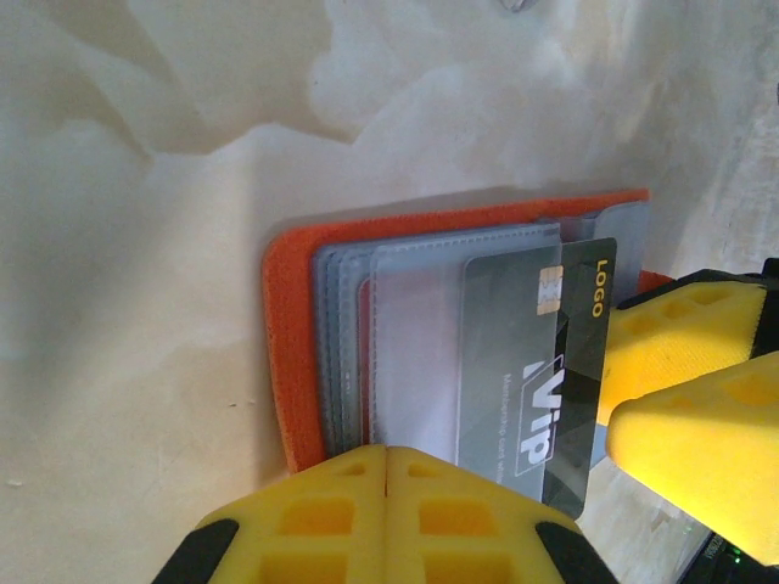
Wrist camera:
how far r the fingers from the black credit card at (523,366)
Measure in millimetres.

Around 40 millimetres

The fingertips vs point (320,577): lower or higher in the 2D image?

Higher

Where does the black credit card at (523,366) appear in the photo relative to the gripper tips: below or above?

Above

